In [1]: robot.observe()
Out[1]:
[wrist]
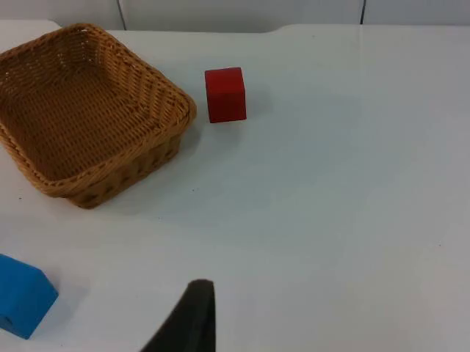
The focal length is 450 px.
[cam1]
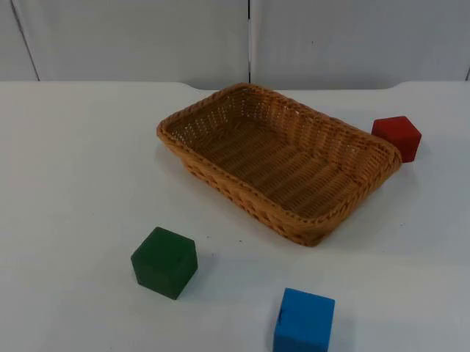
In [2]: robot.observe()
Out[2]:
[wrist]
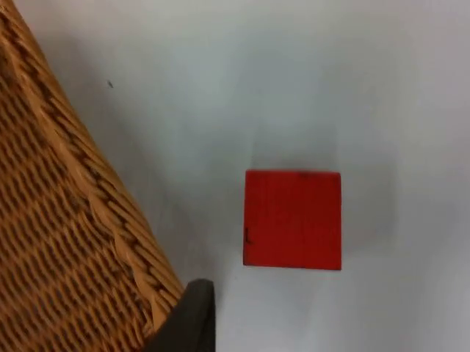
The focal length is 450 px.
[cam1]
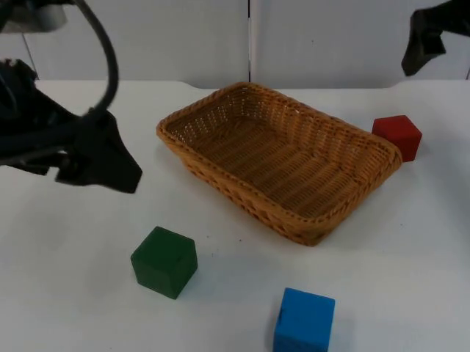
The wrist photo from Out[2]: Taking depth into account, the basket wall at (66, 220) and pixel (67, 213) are 0.4 cm apart.
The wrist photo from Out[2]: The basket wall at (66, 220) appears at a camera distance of 26.8 cm.
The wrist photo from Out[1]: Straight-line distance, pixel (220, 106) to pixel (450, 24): 40.1 cm.
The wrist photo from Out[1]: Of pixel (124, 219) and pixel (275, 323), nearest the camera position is pixel (275, 323).
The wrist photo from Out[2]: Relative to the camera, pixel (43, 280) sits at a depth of 26.5 cm.
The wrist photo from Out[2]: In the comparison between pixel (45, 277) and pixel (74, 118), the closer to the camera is pixel (74, 118).
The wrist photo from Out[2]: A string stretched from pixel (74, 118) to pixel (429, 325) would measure 22.0 cm.
